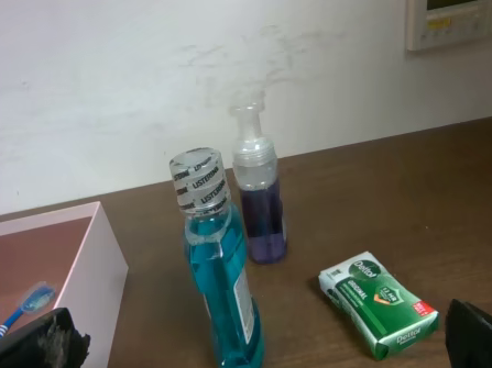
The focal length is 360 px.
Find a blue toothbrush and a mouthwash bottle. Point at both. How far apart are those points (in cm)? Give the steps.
Blue toothbrush: at (40, 297), depth ~ 39.1 cm
Mouthwash bottle: at (216, 246), depth ~ 21.2 cm
Offset in the image plane ~ 22.5 cm
Depth offset = 39.1 - 21.2 = 17.9 cm
Straight-line distance = sqrt(offset in the image plane**2 + depth offset**2) = sqrt(22.5**2 + 17.9**2) = 28.8 cm
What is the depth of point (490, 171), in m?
0.478
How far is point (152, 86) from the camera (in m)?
0.557
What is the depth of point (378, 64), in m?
0.563
